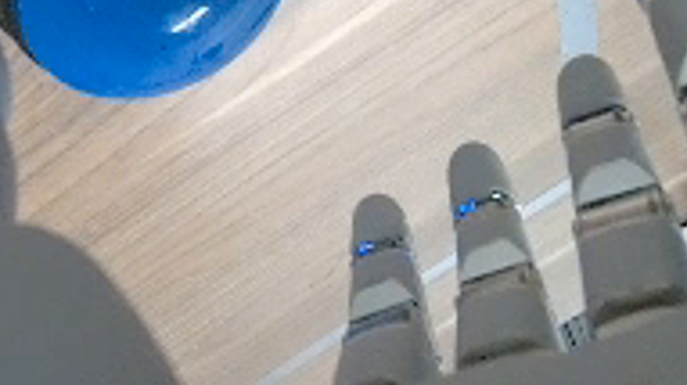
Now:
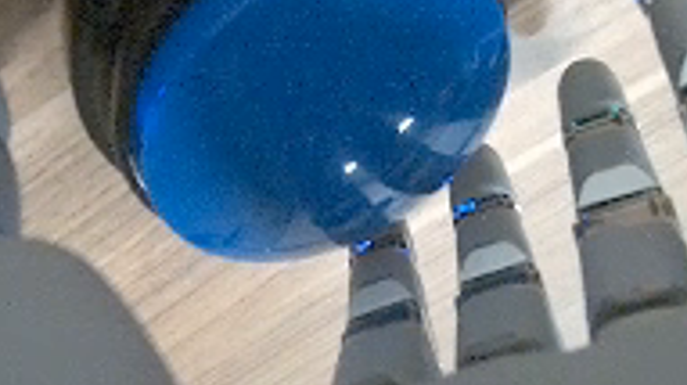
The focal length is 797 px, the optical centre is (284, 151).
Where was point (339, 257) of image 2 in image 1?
[195, 116]
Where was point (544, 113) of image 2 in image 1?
out of view
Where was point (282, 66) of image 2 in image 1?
out of view
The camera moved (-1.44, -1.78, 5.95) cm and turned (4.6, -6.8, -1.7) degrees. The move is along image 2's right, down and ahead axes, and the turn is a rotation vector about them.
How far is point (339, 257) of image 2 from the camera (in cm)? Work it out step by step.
In image 1: (195, 116)
Lens distortion: small, but non-square pixels can throw off triangulation
Estimated depth ≈ 24.0 cm
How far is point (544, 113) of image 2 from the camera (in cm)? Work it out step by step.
In image 1: out of view, so can't triangulate
Estimated depth ≈ 22.2 cm
